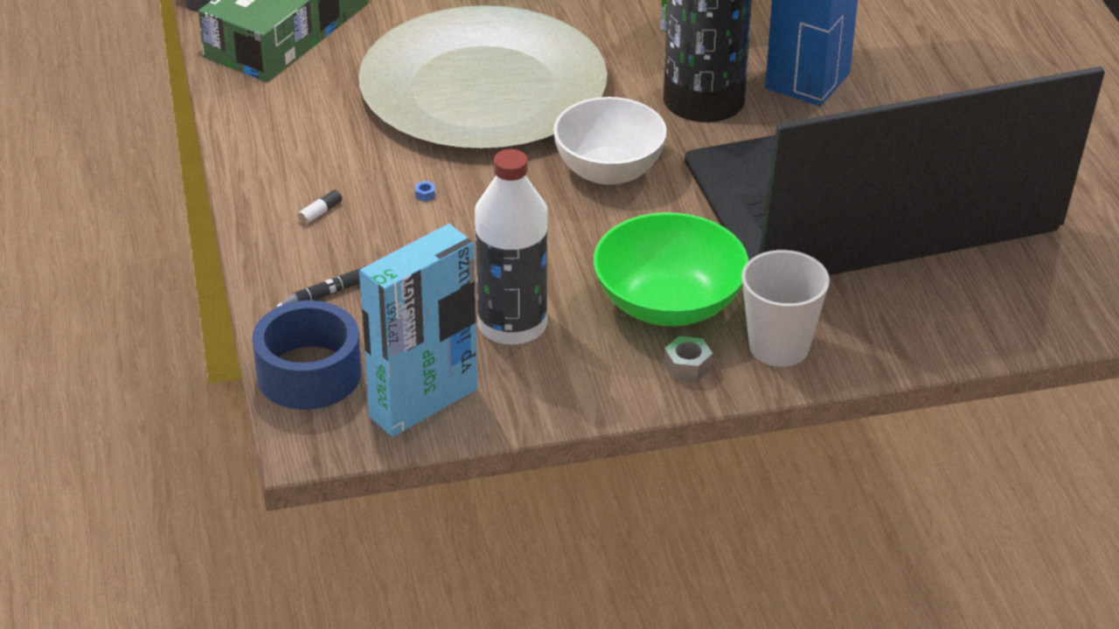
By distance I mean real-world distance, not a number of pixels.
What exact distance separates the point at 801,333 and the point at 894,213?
177 millimetres

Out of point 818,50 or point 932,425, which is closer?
point 818,50

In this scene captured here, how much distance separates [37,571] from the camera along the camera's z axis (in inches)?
117.82

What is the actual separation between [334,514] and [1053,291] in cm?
120.2

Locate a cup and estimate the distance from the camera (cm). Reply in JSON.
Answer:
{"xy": [782, 305], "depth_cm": 206.1}

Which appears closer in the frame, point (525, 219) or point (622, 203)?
point (525, 219)

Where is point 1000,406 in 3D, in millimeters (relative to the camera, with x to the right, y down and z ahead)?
(627, 131, 3244)

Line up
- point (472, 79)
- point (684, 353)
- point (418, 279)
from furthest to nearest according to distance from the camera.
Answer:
point (472, 79) > point (684, 353) > point (418, 279)

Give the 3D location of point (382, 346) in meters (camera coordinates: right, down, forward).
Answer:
(-0.154, 0.028, 1.985)

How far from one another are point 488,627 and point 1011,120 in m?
1.105

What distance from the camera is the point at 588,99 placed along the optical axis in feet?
7.935

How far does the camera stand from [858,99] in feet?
8.041

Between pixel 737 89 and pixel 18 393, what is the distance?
1326mm

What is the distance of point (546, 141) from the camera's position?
2.390 meters

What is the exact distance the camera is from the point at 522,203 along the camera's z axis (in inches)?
80.90

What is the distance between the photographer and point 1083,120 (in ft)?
7.120

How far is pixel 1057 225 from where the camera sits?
2272mm

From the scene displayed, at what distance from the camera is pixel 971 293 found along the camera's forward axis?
2207 millimetres

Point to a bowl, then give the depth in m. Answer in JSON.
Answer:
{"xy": [670, 267], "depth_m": 2.224}
